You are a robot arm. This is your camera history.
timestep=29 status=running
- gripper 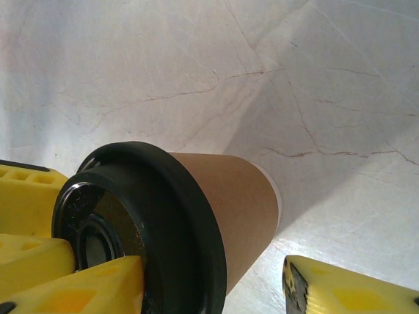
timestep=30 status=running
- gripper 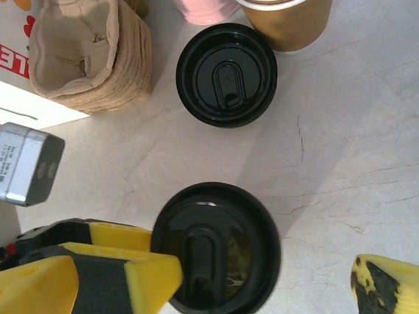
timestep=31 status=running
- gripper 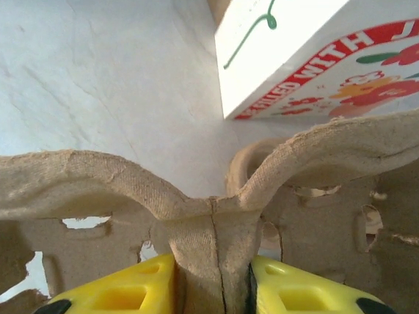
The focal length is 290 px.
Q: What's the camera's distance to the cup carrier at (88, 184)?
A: I'd say 8 centimeters.
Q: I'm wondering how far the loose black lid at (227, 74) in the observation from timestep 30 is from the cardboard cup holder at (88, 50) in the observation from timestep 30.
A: I get 15 centimeters.
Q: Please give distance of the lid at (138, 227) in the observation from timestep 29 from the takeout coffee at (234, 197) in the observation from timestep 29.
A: Straight line: 5 centimeters.
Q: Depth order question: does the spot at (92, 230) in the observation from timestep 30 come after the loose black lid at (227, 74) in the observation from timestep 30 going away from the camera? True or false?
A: False
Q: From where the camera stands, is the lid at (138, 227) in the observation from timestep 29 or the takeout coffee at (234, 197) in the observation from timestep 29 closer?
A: The nearer one is the lid.
